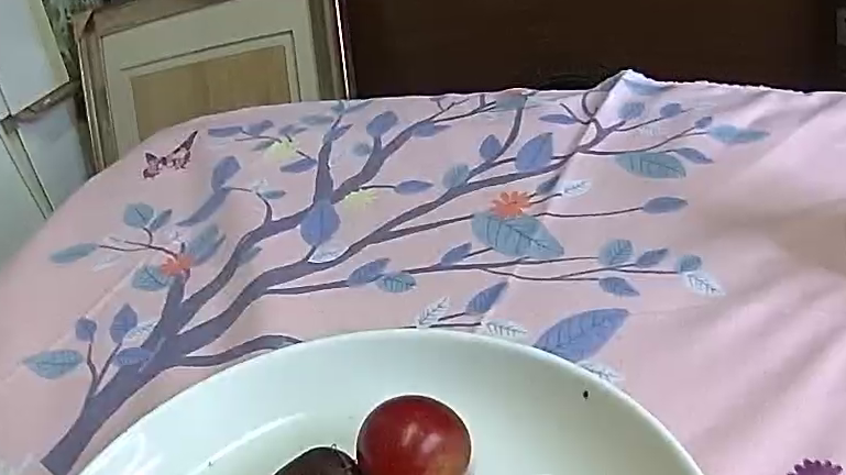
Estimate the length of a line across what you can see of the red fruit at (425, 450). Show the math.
Real span ~ 4.1 cm
Opposite edges: (362, 426), (468, 467)
Apparent span = sqrt((468 - 362)**2 + (467 - 426)**2) = 114 px
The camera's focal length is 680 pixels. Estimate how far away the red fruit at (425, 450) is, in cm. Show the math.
Depth = focal length * real span / apparent span = 680 * 4.1 / 114 = 24.5 cm
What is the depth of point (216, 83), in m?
1.241
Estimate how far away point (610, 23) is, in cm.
94.7
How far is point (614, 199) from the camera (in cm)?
38.5
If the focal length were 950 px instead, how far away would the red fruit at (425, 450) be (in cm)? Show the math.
Depth = focal length * real span / apparent span = 950 * 4.1 / 114 = 34.2 cm
